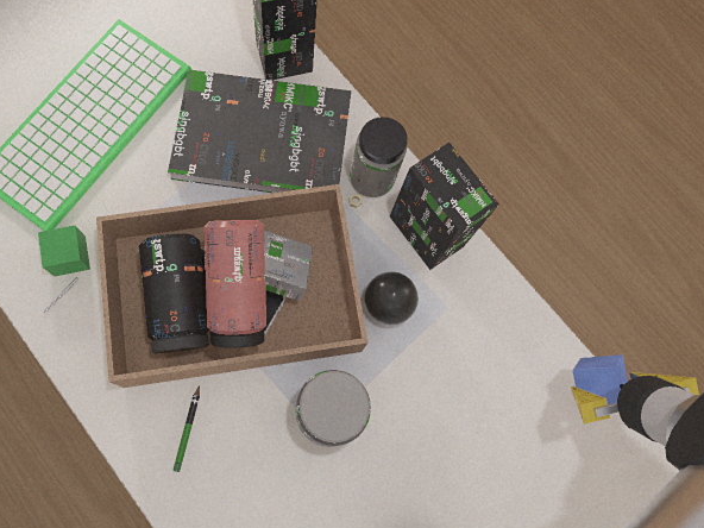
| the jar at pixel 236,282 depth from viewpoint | 757 mm |
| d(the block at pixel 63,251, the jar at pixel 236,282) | 247 mm |
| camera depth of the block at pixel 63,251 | 841 mm |
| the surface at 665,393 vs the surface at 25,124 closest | The surface at 665,393 |
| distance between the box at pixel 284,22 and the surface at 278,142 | 154 mm |
